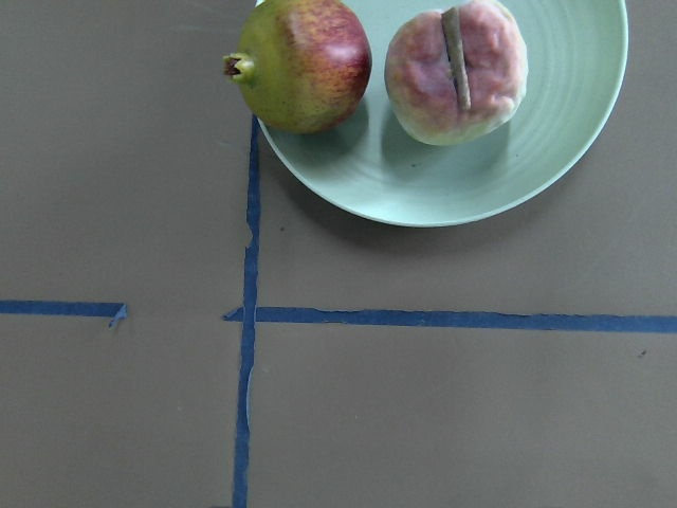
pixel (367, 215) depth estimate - 29.3 cm
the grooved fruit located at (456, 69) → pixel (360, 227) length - 11.6 cm
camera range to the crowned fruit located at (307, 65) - 25.6 cm
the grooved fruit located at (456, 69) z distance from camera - 25.1 cm
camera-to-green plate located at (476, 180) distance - 30.5 cm
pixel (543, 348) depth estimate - 30.0 cm
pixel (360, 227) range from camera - 32.5 cm
